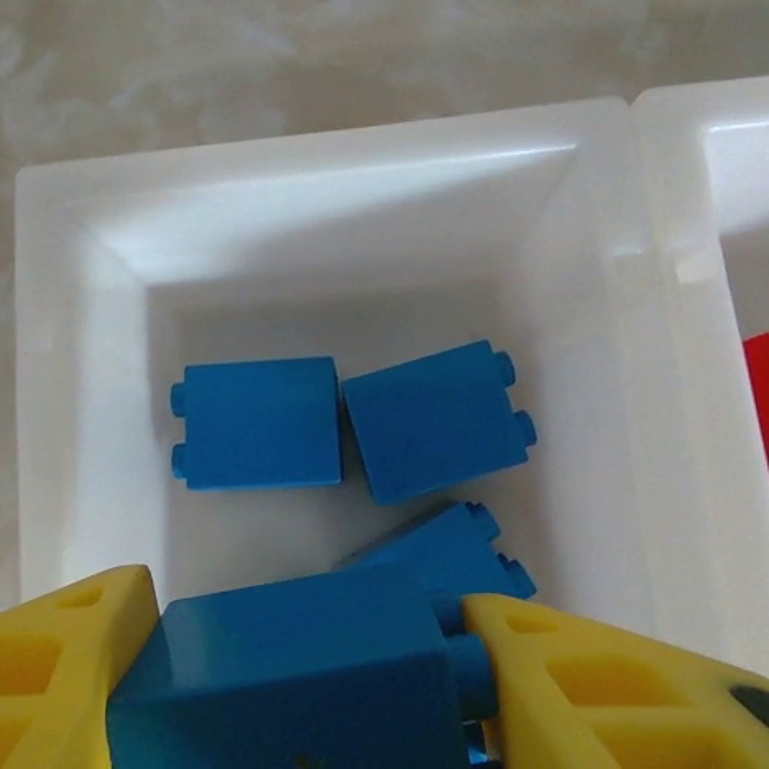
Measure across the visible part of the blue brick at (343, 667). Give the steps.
Physical span ≈ 3.9 cm
Opposite edges: (132, 667), (490, 667)
Apparent span = 490 - 132 = 358 px
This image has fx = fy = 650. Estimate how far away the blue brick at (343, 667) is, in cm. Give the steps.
Depth = focal length * physical span / apparent span = 650 * 3.9 / 358 = 7.1 cm
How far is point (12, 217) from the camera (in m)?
0.214
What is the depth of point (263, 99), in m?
0.213
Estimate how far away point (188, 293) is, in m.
0.187
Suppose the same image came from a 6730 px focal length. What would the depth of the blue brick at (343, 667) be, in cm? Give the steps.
Depth = focal length * physical span / apparent span = 6730 * 3.9 / 358 = 73.3 cm
